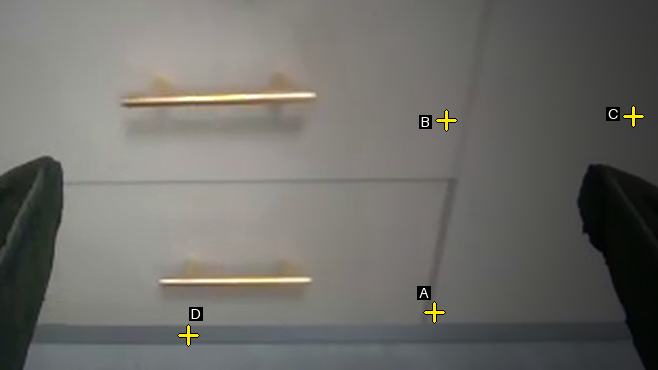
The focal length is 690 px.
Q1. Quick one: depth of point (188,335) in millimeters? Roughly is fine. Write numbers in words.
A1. Seven hundred eighty-four millimetres

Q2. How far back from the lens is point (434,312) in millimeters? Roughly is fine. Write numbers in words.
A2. Seven hundred ninety-seven millimetres

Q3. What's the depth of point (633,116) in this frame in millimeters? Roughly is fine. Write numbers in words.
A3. Six hundred one millimetres

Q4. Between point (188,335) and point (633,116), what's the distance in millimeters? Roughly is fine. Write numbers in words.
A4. Five hundred thirteen millimetres

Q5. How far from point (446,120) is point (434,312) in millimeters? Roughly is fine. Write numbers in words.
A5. Two hundred eighty-six millimetres

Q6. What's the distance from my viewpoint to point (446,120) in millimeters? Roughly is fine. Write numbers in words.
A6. Five hundred ninety-three millimetres

